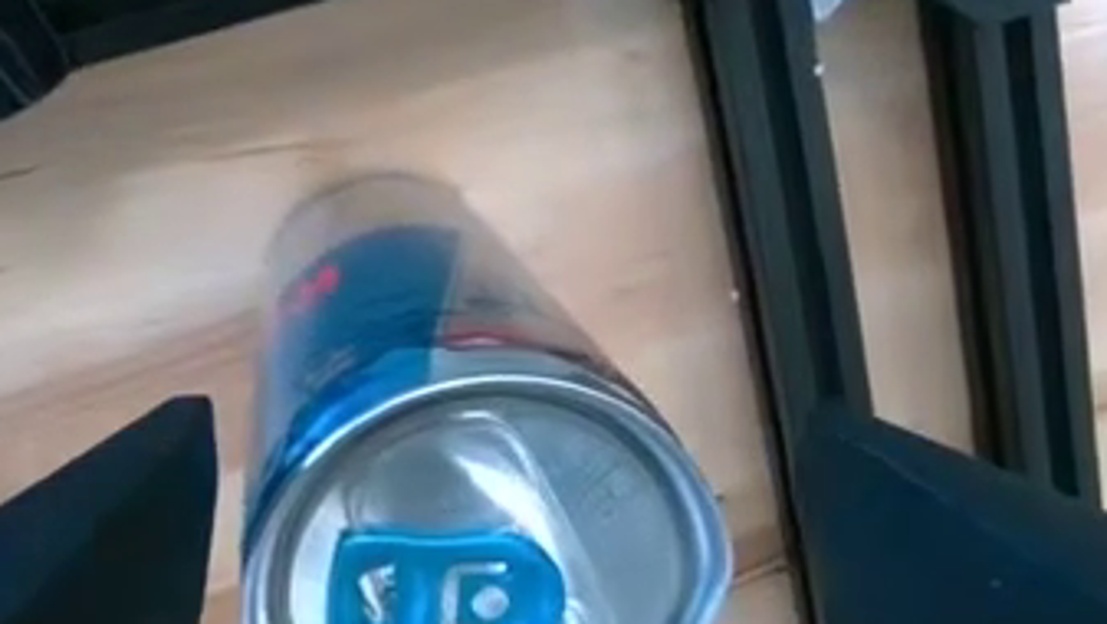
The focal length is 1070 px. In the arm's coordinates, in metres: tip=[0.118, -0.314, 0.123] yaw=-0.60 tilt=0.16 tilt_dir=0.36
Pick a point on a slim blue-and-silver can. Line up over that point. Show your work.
Slim blue-and-silver can: pixel (471, 573)
Where the gripper would land: (530, 433)
Offset right in the image ≈ -0.008 m
Offset up in the image ≈ -0.014 m
Image right, in the arm's axes = (cos(yaw), sin(yaw)) = (cos(-0.60), sin(-0.60)) = (0.825, -0.565)
Image up, in the arm's axes = (-sin(yaw), cos(yaw)) = (0.565, 0.825)
Move = offset right * image right + offset up * image up = -0.008 * (0.825, -0.565) + (-0.014) * (0.565, 0.825) = (-0.015, -0.007) m
Goal = tip + move = (0.118, -0.314) + (-0.015, -0.007) = (0.103, -0.321) m
Length of the move = sqrt((-0.015)^2 + (-0.007)^2) = 0.017 m
Already lined up (within 0.02 m)? 0.017 < 0.02, so yes
